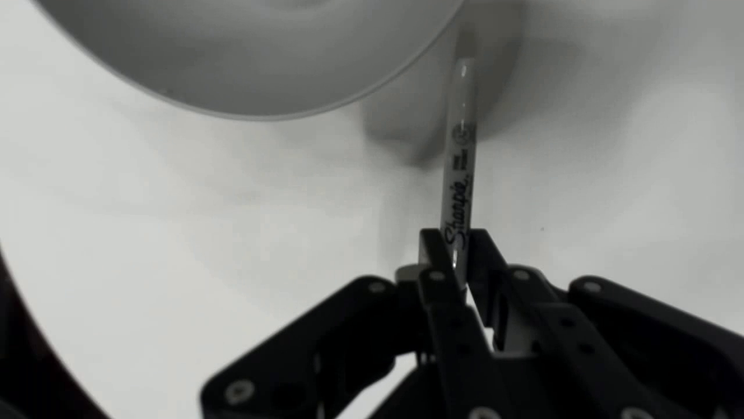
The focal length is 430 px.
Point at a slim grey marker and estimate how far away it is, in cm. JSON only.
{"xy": [461, 114], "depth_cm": 15.3}
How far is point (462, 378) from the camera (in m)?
0.078
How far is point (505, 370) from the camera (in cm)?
9.1
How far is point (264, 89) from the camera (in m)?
0.173
